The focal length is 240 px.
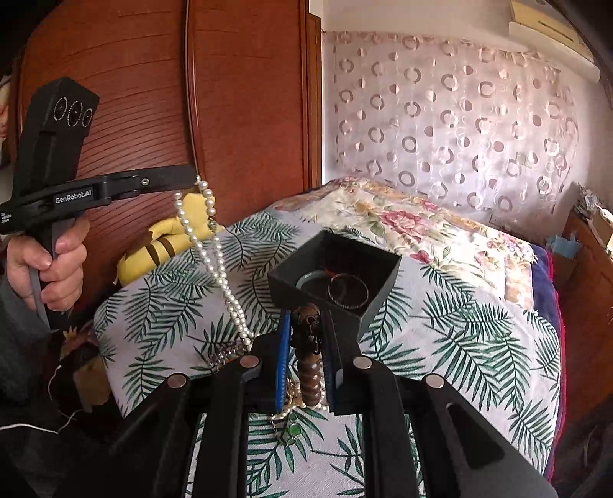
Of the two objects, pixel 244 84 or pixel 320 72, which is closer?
pixel 244 84

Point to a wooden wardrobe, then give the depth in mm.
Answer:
(229, 95), 800 mm

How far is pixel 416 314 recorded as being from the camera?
28.6 centimetres

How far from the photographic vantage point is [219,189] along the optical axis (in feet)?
3.21

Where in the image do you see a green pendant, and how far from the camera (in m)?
[292, 431], 0.179 m

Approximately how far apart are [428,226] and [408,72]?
141.9 cm

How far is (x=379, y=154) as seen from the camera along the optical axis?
194.0cm

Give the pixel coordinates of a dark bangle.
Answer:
[348, 290]

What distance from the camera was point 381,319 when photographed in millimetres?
286

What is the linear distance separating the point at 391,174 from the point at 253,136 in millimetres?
1434

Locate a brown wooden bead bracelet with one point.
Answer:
(309,377)

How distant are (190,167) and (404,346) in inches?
11.13

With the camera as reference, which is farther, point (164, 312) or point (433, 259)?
point (433, 259)

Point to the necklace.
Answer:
[221, 275]

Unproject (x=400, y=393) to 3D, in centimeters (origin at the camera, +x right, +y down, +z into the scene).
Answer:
(3.2, 4.5, 6.6)

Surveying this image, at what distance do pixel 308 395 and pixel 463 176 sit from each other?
81.83 inches

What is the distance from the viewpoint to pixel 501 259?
0.82 meters

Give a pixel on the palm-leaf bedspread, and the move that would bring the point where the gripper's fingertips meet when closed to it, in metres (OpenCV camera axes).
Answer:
(478, 344), offset (0.225, 0.076, 0.101)

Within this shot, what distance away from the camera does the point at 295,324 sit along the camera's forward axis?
0.11 metres

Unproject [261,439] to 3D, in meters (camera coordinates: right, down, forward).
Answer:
(-0.041, 0.170, 0.171)

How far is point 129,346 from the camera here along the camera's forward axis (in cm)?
24.5

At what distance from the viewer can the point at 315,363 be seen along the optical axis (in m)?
0.12

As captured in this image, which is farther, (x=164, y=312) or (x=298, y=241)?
(x=298, y=241)
